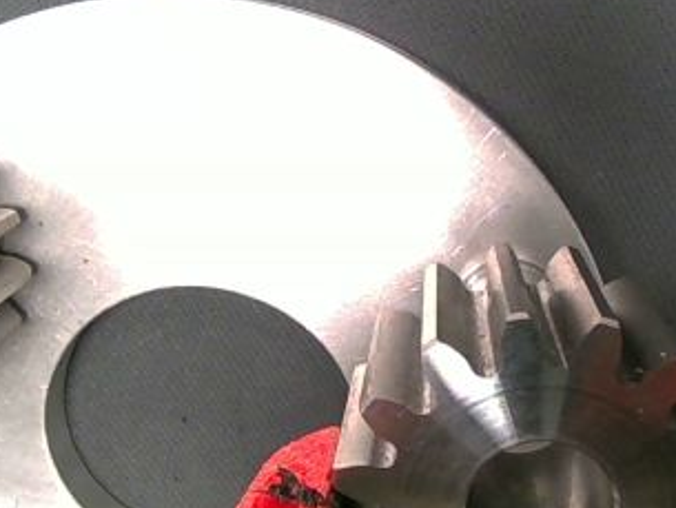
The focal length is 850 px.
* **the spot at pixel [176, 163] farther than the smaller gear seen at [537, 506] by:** 39 millimeters
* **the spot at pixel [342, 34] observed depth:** 120 millimeters
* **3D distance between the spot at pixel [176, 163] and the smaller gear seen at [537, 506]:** 71 millimeters
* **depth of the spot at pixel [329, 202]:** 127 millimeters
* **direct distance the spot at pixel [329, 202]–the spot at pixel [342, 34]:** 25 millimeters
